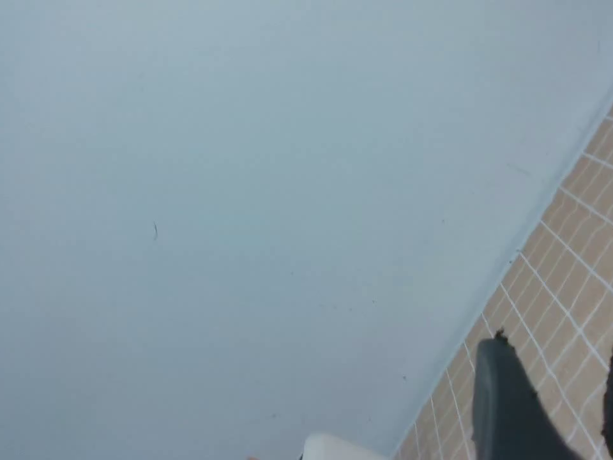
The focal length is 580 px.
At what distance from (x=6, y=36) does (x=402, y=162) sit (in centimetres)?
47.4

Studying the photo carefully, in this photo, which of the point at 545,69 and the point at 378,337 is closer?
the point at 545,69

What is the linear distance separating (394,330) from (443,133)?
0.280 m

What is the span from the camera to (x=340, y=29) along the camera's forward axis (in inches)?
25.88

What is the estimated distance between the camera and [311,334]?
2.637 ft

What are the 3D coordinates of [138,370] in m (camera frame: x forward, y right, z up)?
(0.828, -0.237, -0.199)

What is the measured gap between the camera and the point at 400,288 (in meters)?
0.774

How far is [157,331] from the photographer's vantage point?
2.637ft

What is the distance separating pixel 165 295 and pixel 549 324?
0.480m

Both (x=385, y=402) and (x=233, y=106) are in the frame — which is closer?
(x=233, y=106)

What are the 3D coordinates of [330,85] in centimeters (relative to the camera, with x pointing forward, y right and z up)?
(68.0, 2.8, 16.8)

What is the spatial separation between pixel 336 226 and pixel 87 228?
0.315m

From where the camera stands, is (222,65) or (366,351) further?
(366,351)

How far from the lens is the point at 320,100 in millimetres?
686

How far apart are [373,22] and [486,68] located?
0.463 feet

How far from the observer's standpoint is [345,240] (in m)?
0.749

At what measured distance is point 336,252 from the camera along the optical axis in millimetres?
756

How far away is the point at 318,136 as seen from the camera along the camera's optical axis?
0.702m

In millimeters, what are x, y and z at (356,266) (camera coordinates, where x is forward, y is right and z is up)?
(763, 66, -49)

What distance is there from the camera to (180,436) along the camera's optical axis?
0.875m

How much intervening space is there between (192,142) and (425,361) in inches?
17.18
